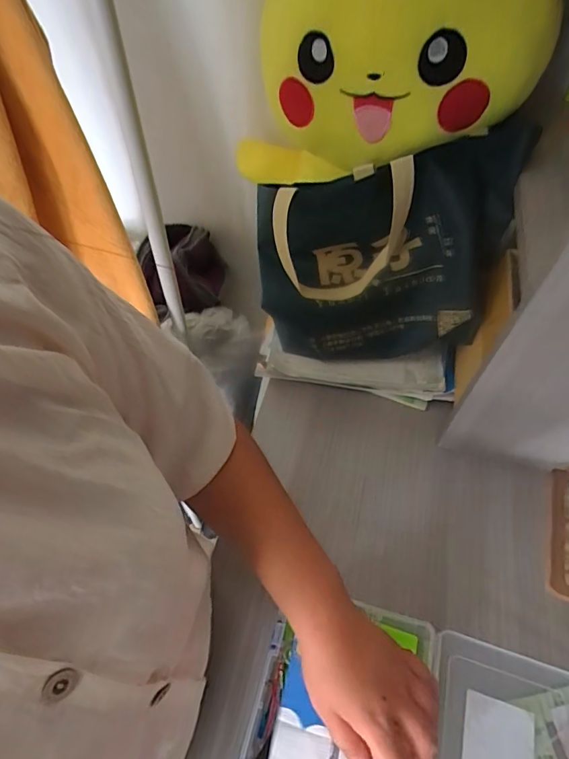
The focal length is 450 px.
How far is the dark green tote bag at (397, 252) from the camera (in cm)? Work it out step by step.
Edges: (257, 217), (538, 141)
Actual size: about 37.6 cm
Size in pixels = sqrt((538 - 257)^2 + (217 - 141)^2) = 291 px
Distance = focal length * actual size / size in pixels = 450 * 37.6 / 291 = 58.1 cm
